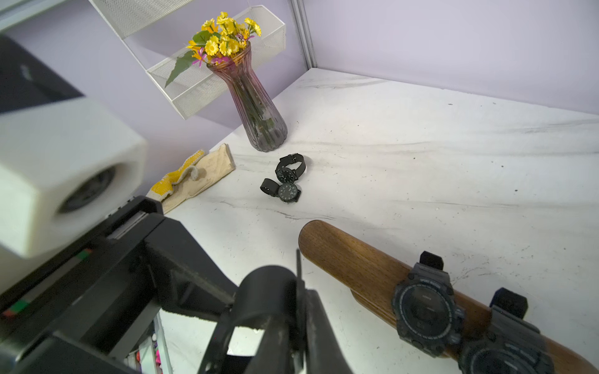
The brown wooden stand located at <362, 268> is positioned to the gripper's right.
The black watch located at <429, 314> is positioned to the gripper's right.
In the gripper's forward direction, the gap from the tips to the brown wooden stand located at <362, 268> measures 10 centimetres.
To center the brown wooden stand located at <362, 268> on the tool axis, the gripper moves 7 centimetres right and 9 centimetres down.
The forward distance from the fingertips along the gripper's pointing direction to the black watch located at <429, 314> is 5 centimetres.
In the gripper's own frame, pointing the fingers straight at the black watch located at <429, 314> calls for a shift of 11 centimetres right and 8 centimetres down.
